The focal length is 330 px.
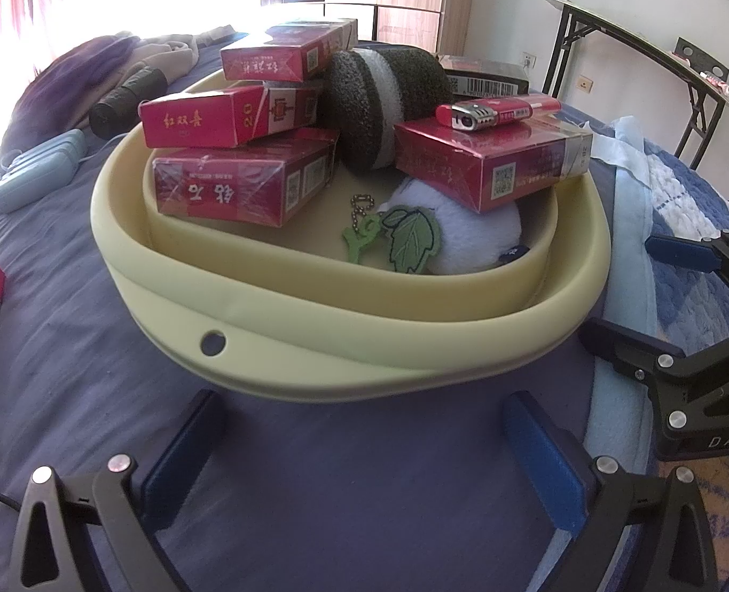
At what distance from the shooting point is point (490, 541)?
83mm

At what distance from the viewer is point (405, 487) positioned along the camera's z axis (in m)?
0.095

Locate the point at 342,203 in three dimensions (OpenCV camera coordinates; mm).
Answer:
(-8, -35, 119)

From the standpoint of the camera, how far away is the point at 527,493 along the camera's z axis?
0.093m

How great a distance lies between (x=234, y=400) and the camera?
0.108 metres

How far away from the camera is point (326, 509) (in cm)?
8.9

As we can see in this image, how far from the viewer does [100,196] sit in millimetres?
79

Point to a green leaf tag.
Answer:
[413, 239]

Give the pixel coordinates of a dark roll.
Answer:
(126, 99)

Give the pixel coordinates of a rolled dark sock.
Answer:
(383, 94)

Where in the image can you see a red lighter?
[500,112]

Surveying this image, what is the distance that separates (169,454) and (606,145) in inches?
14.59

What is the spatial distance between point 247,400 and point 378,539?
0.068 m

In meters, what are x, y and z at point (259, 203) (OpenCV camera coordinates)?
(-0.030, -0.026, 0.086)

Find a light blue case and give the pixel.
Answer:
(36, 174)

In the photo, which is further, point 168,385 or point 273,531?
point 168,385

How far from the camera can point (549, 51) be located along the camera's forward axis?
1.172m

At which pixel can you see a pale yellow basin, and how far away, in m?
(313,323), 0.064 m

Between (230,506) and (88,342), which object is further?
(88,342)

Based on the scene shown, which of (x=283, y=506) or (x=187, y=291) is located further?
(x=283, y=506)

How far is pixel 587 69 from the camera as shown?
1.109 metres

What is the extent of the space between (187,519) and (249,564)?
0.088 feet

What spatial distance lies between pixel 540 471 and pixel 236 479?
0.099m
